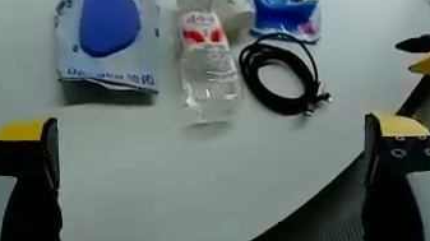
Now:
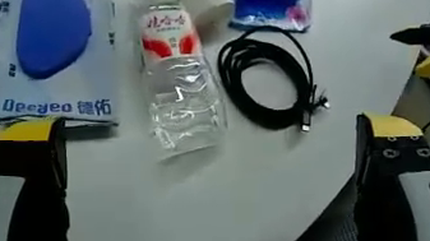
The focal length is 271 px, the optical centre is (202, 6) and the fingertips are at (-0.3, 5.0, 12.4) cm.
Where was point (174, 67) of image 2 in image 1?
[206, 53]
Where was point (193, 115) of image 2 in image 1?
[218, 94]
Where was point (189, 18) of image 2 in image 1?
[218, 20]
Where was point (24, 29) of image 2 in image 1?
[86, 21]
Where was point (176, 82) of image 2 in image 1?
[208, 65]
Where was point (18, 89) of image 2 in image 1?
[80, 62]
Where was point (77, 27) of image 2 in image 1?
[128, 22]
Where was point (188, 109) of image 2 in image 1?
[215, 89]
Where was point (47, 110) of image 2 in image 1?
[104, 76]
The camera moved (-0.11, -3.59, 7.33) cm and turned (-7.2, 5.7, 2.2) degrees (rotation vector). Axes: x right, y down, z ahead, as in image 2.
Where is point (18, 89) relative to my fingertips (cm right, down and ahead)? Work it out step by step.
Same point in image 1: (80, 62)
Lens distortion: too large to triangulate
Estimated depth ≈ 17.6 cm
Right of the camera ≈ -15.1 cm
Down from the camera ≈ 6.8 cm
From the fingertips = (right, down, depth) − fingertips = (-15.1, 6.8, 17.6) − (-0.3, 5.0, 12.4) = (-14.8, 1.8, 5.2) cm
Between the fingers? no
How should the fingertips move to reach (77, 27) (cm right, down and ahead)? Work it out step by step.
Same point in image 1: (128, 22)
Lens distortion: large, but it mostly cancels out here
With the camera's turn undone = (128, 22) rotated by (7.2, -5.7, -2.2) degrees = (98, -9)
Shift in y = -9 − 27 = -36 px
Pixels from centre = -9 − 6 = -15 px
Depth = (focal length × move down − pixels from centre × move ahead) / shift = (271 × (-3.59) − (-15) × 7.33) / (-36) = (-972.89 − (-109.95)) / (-36) = -862.94 / (-36) = 24.0 cm
Right of the camera ≈ -12.1 cm
Down from the camera ≈ 2.0 cm
From the fingertips = (right, down, depth) − fingertips = (-12.1, 2.0, 24.0) − (-0.3, 5.0, 12.4) = (-11.8, -3.0, 11.6) cm
Between the fingers? no
